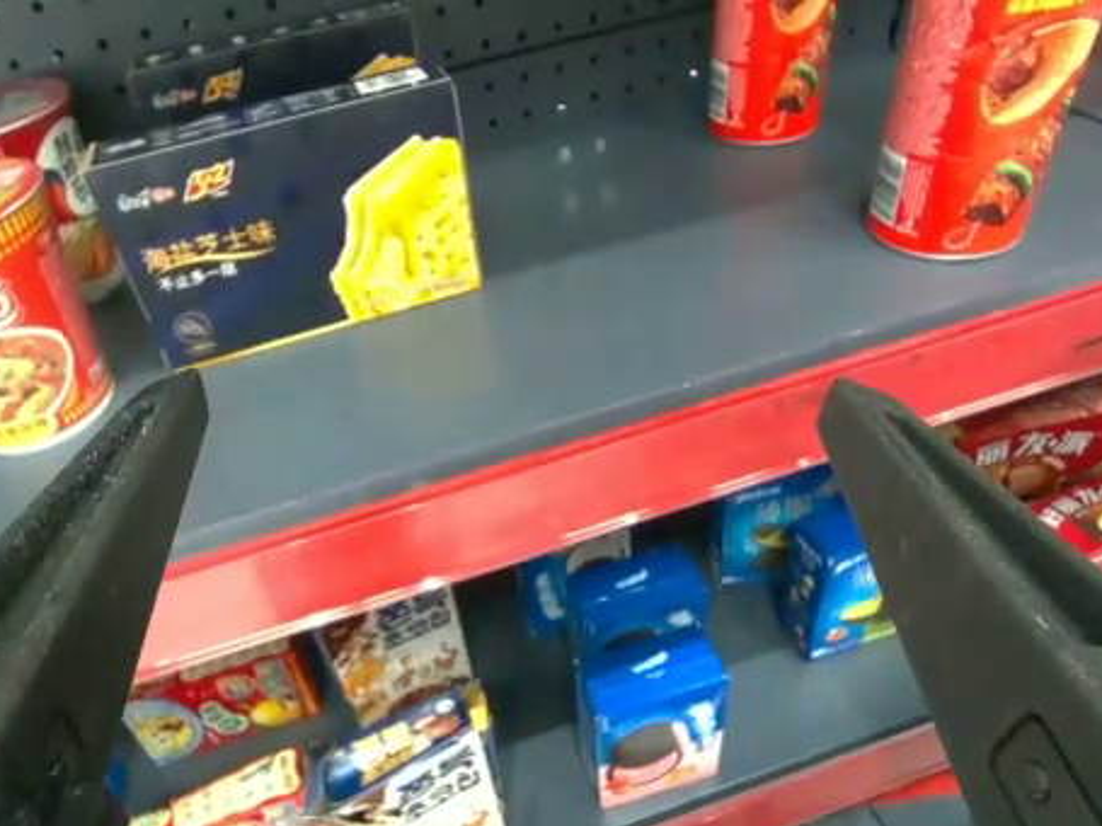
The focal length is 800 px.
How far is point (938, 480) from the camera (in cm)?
9.9
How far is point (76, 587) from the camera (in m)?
0.08
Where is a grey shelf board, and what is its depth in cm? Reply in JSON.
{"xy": [696, 277], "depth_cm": 38.7}
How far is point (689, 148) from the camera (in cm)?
49.7
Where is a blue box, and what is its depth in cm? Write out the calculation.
Pixel: (657, 681)
Edge pixels: (583, 737), (726, 693)
Size in the image = √((726 − 583)² + (737 − 693)²) = 150 px
Actual size ≈ 10.2 cm
Depth = focal length × actual size ÷ size in the image = 800 × 10.2 ÷ 150 = 54.4 cm
